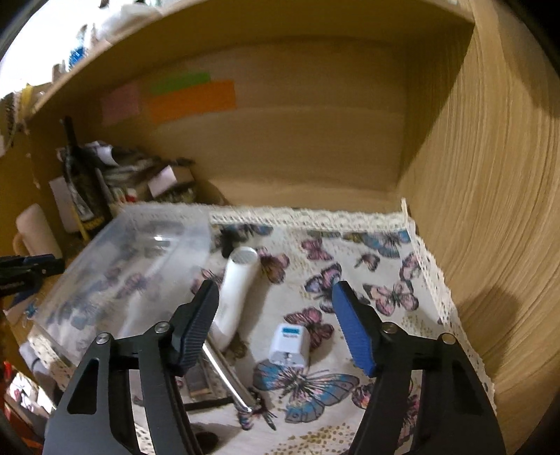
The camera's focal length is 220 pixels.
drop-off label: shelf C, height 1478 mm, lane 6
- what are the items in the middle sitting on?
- They're on a light cloth with a floral and butterfly-like pattern.
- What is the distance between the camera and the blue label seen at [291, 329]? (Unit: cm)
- 17.7 cm
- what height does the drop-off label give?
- The label gives a height of 1478 mm.
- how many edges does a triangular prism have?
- nine edges
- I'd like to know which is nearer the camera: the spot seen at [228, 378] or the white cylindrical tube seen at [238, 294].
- the spot seen at [228, 378]
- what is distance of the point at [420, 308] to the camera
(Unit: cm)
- 21.1 cm
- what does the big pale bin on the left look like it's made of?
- translucent plastic
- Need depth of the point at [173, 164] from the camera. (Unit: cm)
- 38.0 cm
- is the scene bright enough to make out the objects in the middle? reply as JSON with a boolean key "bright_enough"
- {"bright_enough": true}
